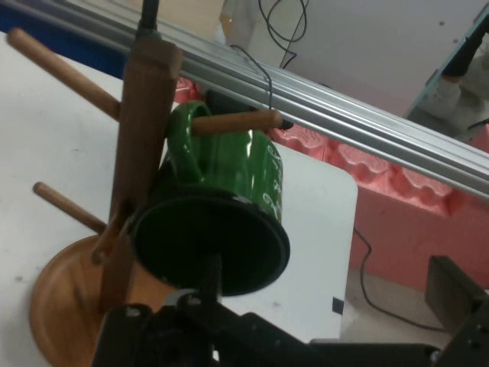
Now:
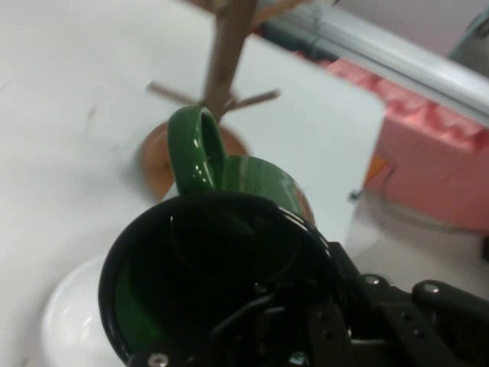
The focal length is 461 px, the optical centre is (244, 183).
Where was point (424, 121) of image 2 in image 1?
[389, 185]
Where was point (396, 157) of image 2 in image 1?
[363, 224]
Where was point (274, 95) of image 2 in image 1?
hidden
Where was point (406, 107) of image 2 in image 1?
[369, 171]
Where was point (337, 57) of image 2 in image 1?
[290, 125]
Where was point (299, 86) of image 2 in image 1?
hidden
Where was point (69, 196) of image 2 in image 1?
out of view
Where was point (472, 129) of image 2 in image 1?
[441, 191]
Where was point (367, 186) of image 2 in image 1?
hidden
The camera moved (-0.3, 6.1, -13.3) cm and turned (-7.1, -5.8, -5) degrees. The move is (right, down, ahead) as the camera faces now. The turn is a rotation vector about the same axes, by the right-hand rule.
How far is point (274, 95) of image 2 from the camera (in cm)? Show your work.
In image 1: hidden, so can't triangulate
Estimated depth ≈ 46.9 cm
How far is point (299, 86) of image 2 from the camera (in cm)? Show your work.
In image 1: hidden, so can't triangulate
Estimated depth ≈ 73.8 cm
